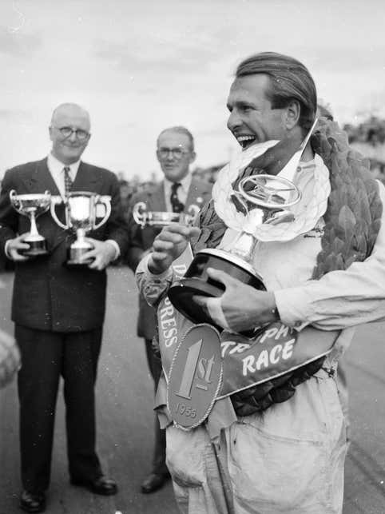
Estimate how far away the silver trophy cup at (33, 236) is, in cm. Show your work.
Edges: (30, 193), (28, 257)
Physical span: about 33.9 cm
Apparent span = sqrt((30 - 28)^2 + (257 - 193)^2) = 64 px
Focal length: about 710 px
Distance = focal length * physical span / apparent span = 710 * 33.9 / 64 = 376.1 cm
